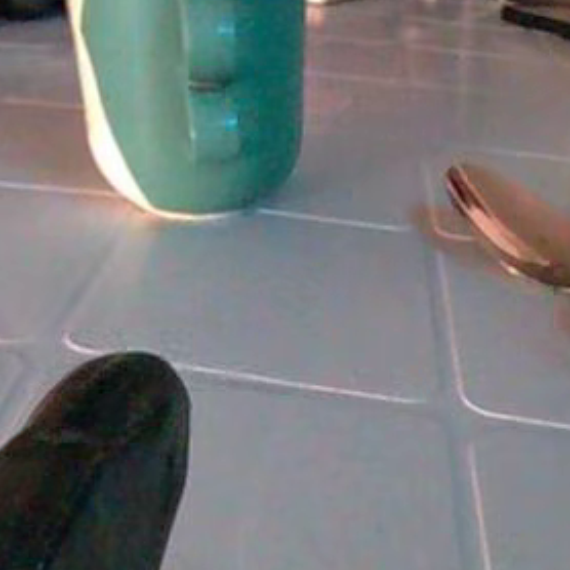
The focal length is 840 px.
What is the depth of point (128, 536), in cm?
8.1
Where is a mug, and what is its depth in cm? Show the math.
Position in the image: (183, 64)
Edges: (73, 50), (305, 55)
Span in the image = sqrt((305 - 73)**2 + (55 - 50)**2) = 232 px
Real span ~ 7.6 cm
Depth = focal length * real span / span in the image = 840 * 7.6 / 232 = 27.5 cm
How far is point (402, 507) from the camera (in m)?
0.179
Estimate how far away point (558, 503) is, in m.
0.183
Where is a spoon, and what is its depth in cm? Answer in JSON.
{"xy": [513, 228], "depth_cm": 27.1}
